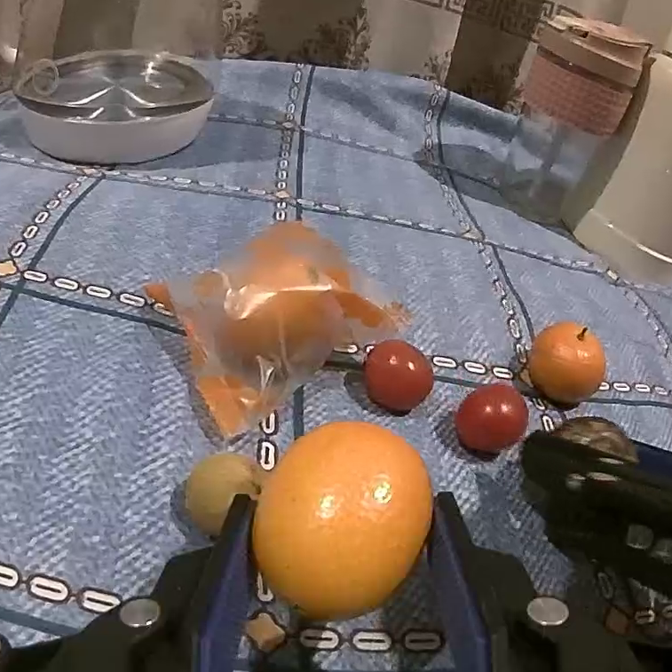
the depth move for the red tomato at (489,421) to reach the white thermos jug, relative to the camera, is farther
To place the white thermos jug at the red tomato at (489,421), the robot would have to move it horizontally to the left in the image.
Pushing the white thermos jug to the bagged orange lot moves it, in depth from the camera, closer
